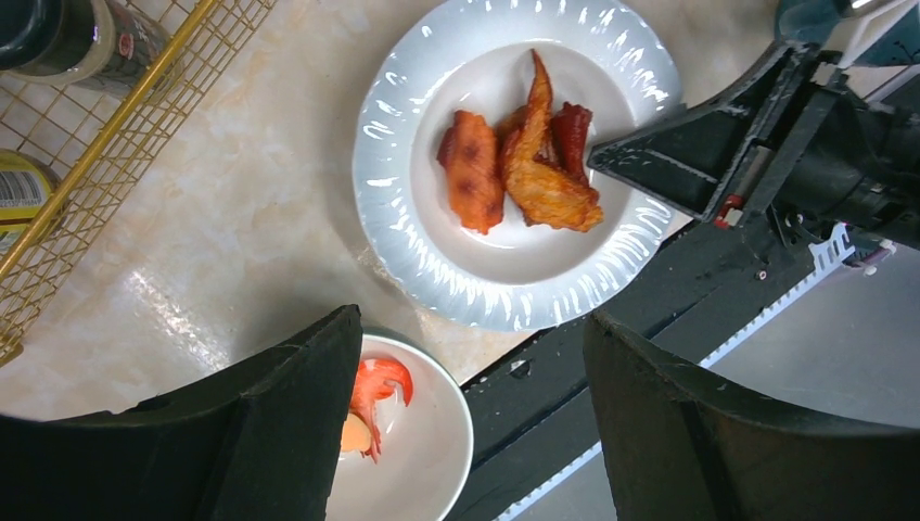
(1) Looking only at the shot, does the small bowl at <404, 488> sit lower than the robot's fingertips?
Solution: yes
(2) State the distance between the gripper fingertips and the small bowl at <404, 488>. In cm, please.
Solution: 20.9
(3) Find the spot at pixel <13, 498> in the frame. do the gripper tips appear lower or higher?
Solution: higher
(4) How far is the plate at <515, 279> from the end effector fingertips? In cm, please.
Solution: 16.5
